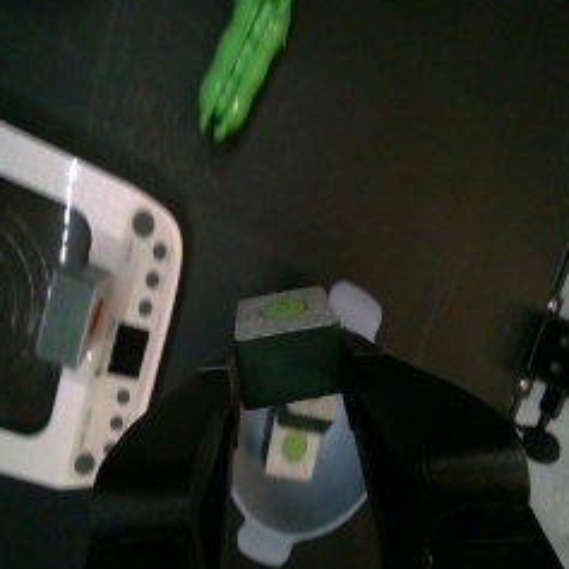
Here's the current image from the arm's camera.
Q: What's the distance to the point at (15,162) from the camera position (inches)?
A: Approx. 8.3 inches
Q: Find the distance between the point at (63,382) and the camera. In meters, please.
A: Approx. 0.228 meters
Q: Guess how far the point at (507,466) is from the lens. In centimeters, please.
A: Approx. 7.3 centimeters
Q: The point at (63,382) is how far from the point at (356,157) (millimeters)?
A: Approx. 234 millimeters
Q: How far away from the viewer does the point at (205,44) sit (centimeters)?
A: Approx. 25.2 centimeters
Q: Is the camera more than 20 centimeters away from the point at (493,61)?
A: Yes
